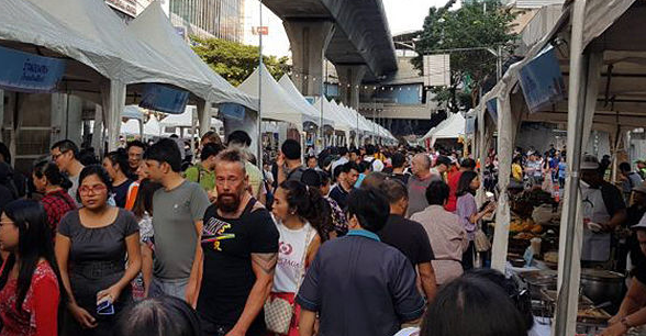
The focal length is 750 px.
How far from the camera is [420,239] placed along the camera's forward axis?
509 cm

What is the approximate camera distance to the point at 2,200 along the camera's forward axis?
5506 mm

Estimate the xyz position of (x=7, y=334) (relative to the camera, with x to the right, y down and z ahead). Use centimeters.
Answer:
(-169, 89, 398)

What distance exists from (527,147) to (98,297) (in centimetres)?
5303

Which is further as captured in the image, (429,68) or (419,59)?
(419,59)

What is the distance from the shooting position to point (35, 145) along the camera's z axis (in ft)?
43.9

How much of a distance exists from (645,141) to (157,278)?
30.7m

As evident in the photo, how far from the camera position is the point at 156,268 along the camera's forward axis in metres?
5.43

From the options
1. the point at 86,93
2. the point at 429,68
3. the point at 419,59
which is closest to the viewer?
the point at 86,93

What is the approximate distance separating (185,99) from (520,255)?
6.19m

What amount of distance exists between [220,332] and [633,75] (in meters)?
4.43

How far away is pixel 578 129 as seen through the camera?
426cm

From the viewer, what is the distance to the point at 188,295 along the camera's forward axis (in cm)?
487

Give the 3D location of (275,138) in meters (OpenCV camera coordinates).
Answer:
(-2.96, -1.80, 46.25)

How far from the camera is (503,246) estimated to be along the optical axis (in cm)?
711

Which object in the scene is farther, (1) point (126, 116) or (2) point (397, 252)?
(1) point (126, 116)

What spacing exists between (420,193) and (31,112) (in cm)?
767

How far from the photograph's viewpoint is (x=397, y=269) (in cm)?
395

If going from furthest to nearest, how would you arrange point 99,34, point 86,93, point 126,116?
point 126,116 → point 86,93 → point 99,34

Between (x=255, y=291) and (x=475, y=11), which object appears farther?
(x=475, y=11)

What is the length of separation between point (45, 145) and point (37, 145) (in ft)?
0.56

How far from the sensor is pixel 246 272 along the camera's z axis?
4.57 meters

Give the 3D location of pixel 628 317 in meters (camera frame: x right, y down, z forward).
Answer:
(1.72, 0.84, 4.34)
